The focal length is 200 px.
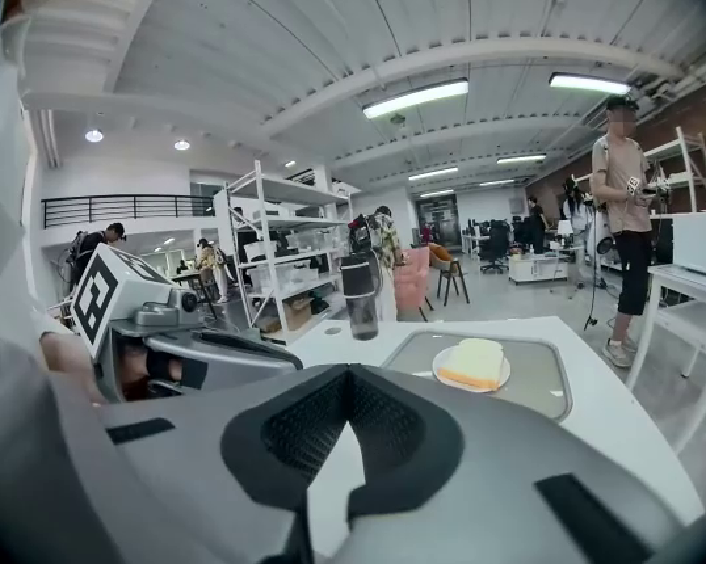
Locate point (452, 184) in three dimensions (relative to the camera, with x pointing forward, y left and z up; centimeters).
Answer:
(491.7, -284.6, 275.1)

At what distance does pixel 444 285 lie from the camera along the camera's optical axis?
3.575 m

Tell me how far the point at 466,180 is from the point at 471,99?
3.232 m

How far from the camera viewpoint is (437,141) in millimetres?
3050

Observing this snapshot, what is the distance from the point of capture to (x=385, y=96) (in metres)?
1.974

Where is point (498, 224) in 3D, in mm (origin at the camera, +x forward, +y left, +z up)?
(4033, -3500, 1318)

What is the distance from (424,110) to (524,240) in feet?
15.279

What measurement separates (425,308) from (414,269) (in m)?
0.615

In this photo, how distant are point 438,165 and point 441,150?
3.165 ft

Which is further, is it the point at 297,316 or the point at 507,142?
the point at 507,142

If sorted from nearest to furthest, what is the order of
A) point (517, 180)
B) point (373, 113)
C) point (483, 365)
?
point (483, 365) < point (373, 113) < point (517, 180)

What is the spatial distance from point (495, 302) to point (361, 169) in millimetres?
4079

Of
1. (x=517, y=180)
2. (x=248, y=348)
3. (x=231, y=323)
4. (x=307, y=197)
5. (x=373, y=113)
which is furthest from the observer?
(x=517, y=180)

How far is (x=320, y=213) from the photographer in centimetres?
374.8

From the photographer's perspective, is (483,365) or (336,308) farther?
(336,308)

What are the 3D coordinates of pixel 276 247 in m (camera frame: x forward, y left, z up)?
(2.331, 0.950, 0.422)

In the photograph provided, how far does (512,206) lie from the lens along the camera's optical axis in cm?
468.4

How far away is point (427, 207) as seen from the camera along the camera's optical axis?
5295mm

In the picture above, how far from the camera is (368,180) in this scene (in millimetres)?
5068

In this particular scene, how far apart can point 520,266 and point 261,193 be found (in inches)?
154.91

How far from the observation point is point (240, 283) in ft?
6.830

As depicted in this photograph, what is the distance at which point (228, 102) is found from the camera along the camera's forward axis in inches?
62.21

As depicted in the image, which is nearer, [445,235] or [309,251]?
[309,251]
